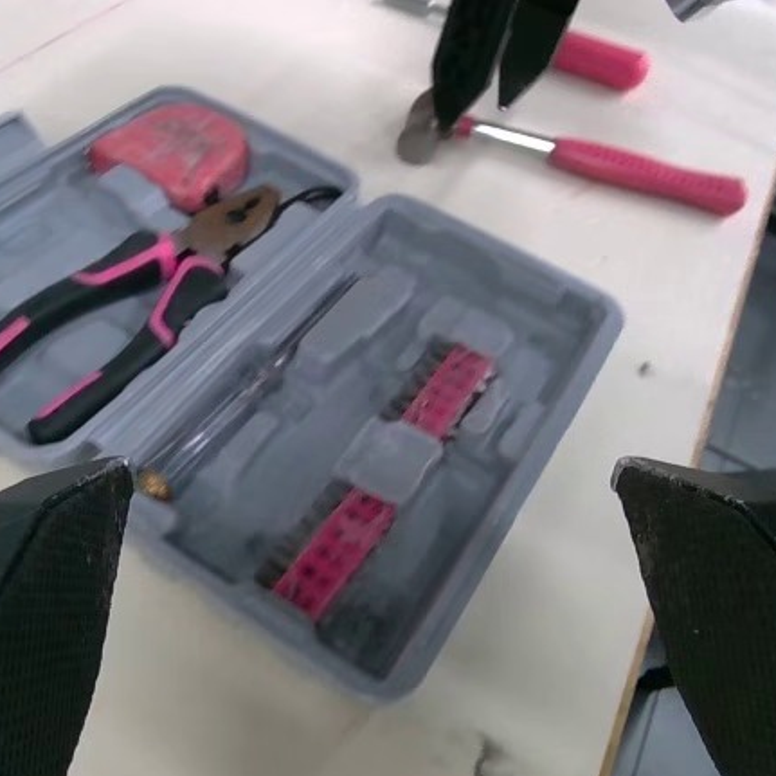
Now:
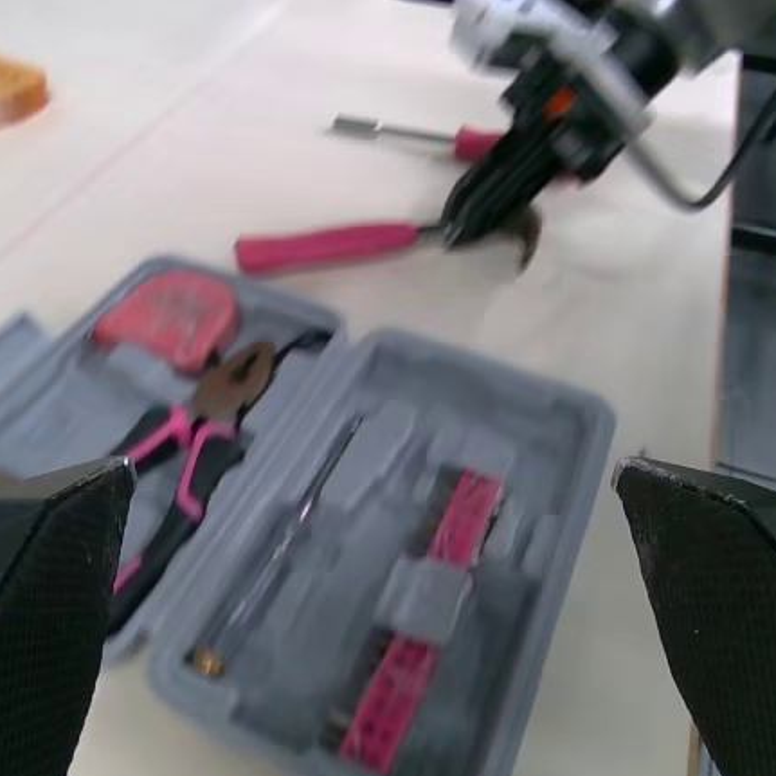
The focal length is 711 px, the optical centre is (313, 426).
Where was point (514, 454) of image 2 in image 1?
[510, 338]
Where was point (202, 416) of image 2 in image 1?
[190, 249]
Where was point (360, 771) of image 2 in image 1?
[292, 610]
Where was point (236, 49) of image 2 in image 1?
out of view
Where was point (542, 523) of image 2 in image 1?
[527, 409]
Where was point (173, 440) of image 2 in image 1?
[155, 267]
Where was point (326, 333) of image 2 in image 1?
[336, 191]
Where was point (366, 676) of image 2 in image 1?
[315, 524]
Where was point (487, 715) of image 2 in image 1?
[433, 582]
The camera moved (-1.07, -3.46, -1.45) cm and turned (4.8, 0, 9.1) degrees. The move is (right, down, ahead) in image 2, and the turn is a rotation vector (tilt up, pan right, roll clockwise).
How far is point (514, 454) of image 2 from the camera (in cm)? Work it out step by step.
In image 1: (510, 338)
Lens distortion: small
With the camera's turn undone = (510, 338) rotated by (-4.8, 0, -9.1) degrees = (497, 368)
Shift in y = 368 - 454 = -86 px
Pixels from centre = 368 - 426 = -58 px
Depth = (focal length · move down - pixels from centre · move ahead) / shift = (711 · (-3.46) - (-58) · (-1.45)) / (-86) = (-2460.06 - 84.1) / (-86) = -2544.16 / (-86) = 29.6 cm
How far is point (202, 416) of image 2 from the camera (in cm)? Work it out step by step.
In image 1: (190, 249)
Lens distortion: small
With the camera's turn undone = (190, 249) rotated by (-4.8, 0, -9.1) degrees = (171, 332)
Shift in y = 332 - 416 = -84 px
Pixels from centre = 332 - 426 = -94 px
Depth = (focal length · move down - pixels from centre · move ahead) / shift = (711 · (-3.46) - (-94) · (-1.45)) / (-84) = (-2460.06 - 136.3) / (-84) = -2596.36 / (-84) = 30.9 cm
